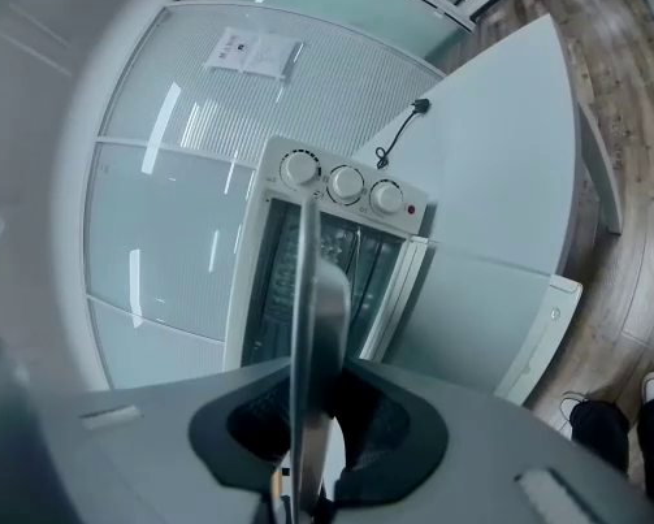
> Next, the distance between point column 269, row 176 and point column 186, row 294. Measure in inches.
44.9 inches.
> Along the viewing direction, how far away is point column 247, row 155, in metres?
0.890 metres.
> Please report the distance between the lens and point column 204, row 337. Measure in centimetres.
109.8 centimetres.
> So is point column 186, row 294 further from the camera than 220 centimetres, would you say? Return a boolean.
False
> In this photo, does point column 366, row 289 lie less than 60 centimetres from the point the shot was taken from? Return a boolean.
True
